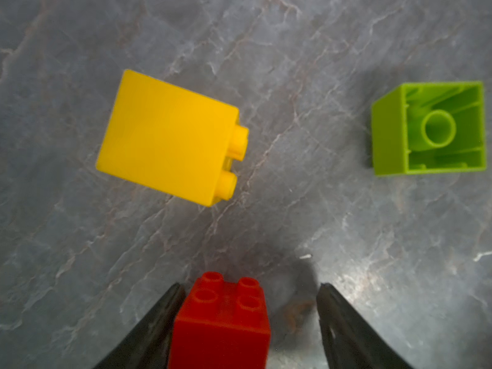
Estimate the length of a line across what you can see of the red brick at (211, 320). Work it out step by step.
Physical size ≈ 3.1 cm
Edges: (175, 320), (268, 320)
Apparent size = 268 − 175 = 93 px
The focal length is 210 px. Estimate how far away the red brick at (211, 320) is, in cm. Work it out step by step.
Depth = focal length × physical size / apparent size = 210 × 3.1 / 93 = 7.0 cm
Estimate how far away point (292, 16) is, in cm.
10.0
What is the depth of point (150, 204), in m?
0.097
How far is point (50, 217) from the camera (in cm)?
9.6
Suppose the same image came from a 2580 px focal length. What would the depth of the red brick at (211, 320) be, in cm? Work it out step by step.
Depth = focal length × physical size / apparent size = 2580 × 3.1 / 93 = 86.0 cm
